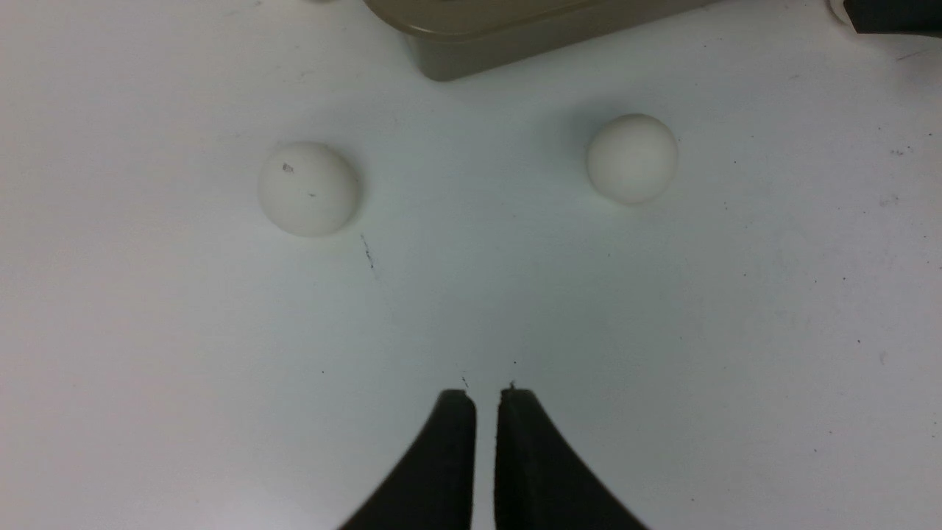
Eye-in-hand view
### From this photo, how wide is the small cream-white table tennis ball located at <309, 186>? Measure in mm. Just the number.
42

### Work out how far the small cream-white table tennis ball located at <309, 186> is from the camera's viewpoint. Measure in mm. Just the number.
265

